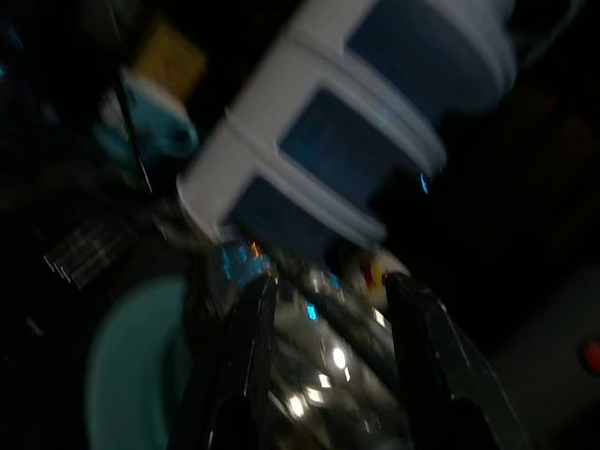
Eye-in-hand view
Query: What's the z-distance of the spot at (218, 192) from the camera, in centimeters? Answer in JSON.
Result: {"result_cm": 43.3}
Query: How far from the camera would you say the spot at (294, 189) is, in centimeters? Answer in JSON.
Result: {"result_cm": 43.2}
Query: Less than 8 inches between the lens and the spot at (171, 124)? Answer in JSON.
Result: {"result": false}
